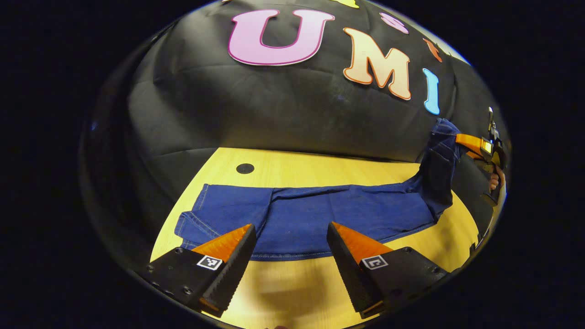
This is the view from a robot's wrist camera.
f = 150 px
The depth at point 207,146 is 462 mm.
The real-world distance between point 349,232 and point 192,207 is approximately 319 mm.
The depth gap between point 352,272 and the farther point 336,170 is 393 mm.
Of point 349,232 and point 331,152, nearest the camera position is point 349,232.
Measured from the camera, the closer of point 355,250 and point 192,207 is point 355,250.
Point 207,146 lies at a distance from point 331,152 of about 458 mm.
